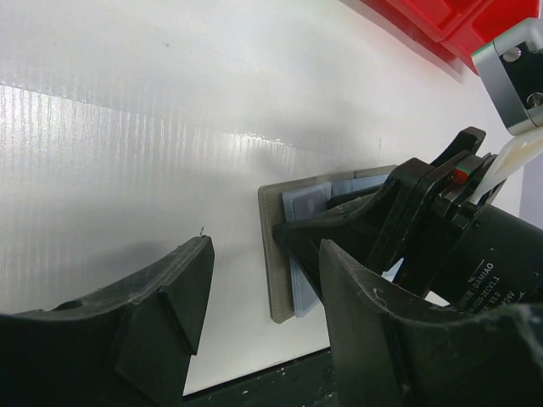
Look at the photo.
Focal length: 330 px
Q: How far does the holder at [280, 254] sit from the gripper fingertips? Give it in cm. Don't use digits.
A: Ten centimetres.
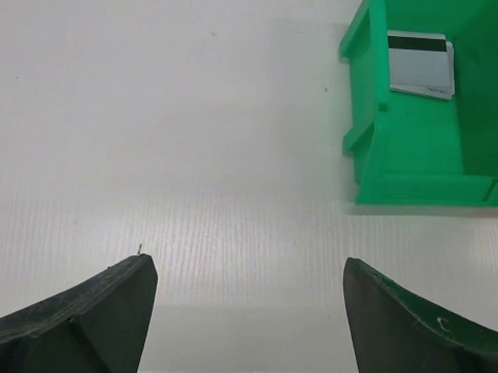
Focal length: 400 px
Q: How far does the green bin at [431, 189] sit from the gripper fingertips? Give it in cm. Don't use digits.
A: Twenty-one centimetres.
